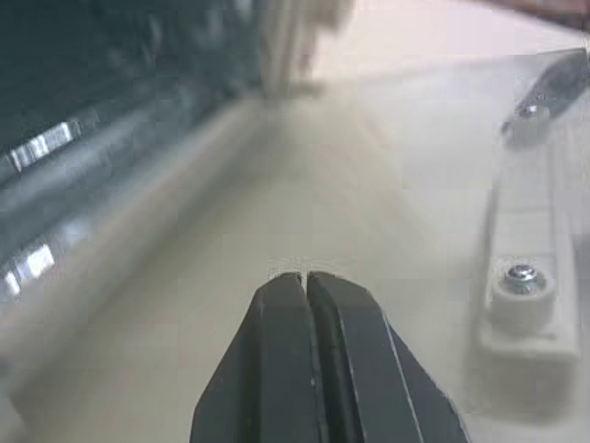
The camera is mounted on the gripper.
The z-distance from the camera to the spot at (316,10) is 11.0 inches.
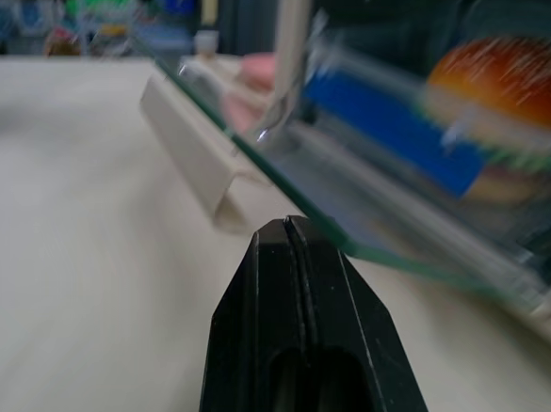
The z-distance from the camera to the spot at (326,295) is 2.5 inches.
